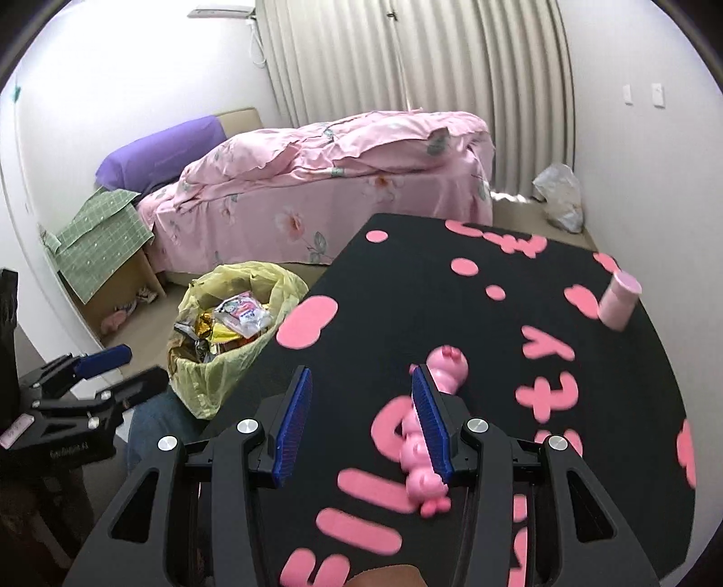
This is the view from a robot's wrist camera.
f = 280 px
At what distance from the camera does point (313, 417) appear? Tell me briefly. Maybe 0.227 meters.
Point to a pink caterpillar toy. (415, 454)
